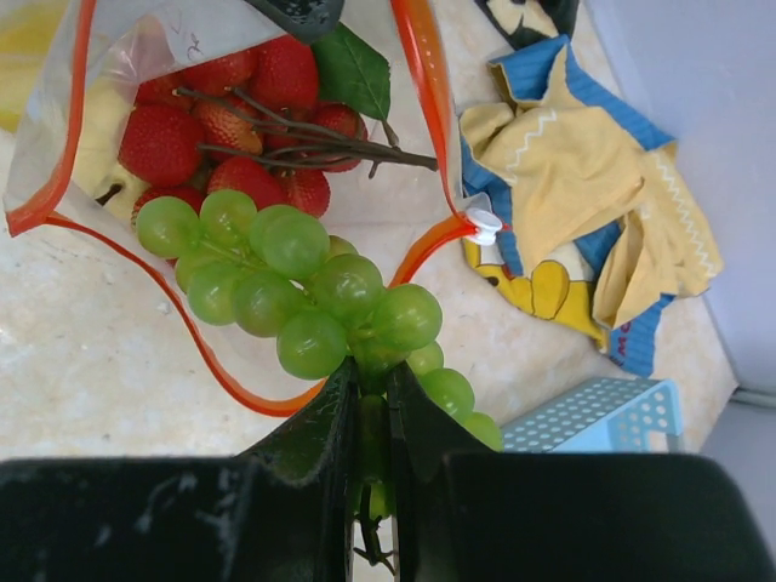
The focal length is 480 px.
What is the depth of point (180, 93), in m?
0.22
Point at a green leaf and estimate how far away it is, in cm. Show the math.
Pixel: (354, 72)
Edges: (316, 55), (390, 83)
Size in the image = sqrt((390 - 316)^2 + (83 - 55)^2) = 79 px
True size ≈ 4.0 cm
Depth = focal length * true size / size in the image = 480 * 4.0 / 79 = 24.3 cm
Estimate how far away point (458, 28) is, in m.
0.44
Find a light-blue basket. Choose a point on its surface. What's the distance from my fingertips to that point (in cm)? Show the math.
Where the fingertips would meet: at (376, 359), depth ≈ 14.9 cm
Light-blue basket: at (608, 415), depth ≈ 42.4 cm
Forward = object depth - fingertip depth = 42.4 - 14.9 = 27.5 cm
Right of the fingertips ≈ 20.1 cm
Down from the fingertips ≈ 8.8 cm
Straight-line distance = sqrt(forward^2 + right^2 + down^2) = sqrt(27.5^2 + 20.1^2 + 8.8^2) = 35.2 cm
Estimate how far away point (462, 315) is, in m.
0.45
